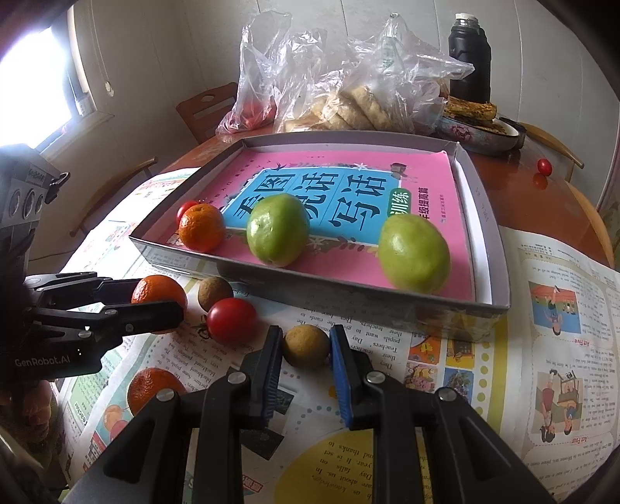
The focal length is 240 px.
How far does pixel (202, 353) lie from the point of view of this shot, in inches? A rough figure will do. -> ~6in
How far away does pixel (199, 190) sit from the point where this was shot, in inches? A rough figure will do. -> ~10in
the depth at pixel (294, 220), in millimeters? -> ~146mm
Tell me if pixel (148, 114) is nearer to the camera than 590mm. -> no
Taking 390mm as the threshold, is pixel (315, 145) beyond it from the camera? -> no
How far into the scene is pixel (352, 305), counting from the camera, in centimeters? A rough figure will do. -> ~13cm
